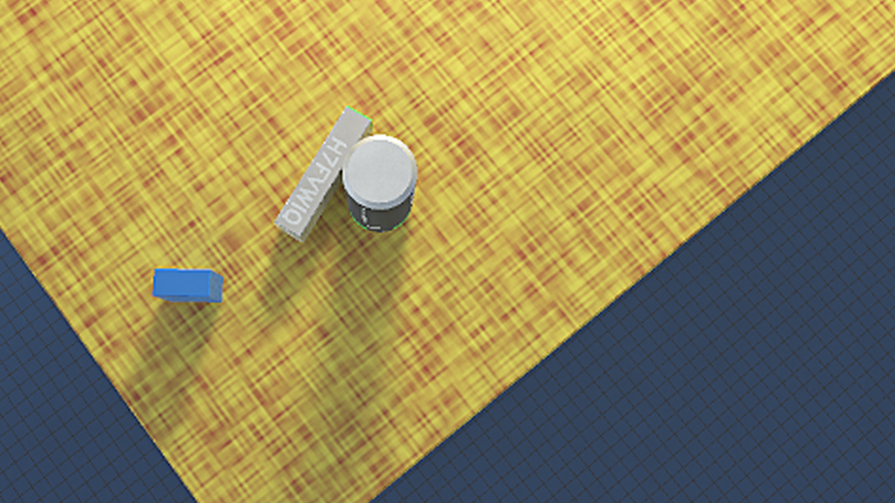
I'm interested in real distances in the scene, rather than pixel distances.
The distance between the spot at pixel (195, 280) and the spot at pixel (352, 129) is 6.7 in.
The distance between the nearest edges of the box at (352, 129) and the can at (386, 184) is 0.3 in.
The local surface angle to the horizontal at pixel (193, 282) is 0 degrees.
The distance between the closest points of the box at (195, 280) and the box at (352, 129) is 2.3 in.
